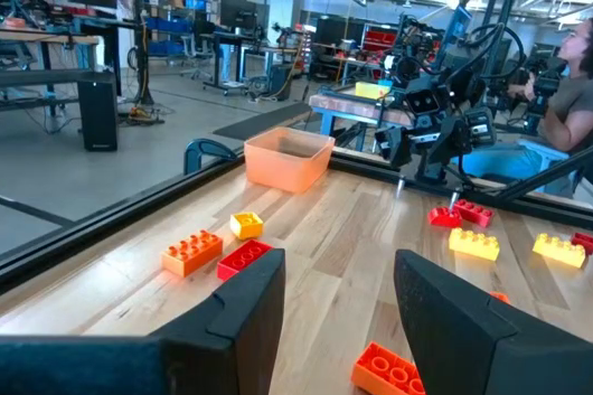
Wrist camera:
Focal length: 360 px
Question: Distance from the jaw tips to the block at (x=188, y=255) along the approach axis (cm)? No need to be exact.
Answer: The fingertips would draw level with the block at (x=188, y=255) after a forward move of 24cm.

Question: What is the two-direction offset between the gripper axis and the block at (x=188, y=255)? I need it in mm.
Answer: To line the gripper up with the block at (x=188, y=255) in its own frame, it should move 143mm left and 126mm down.

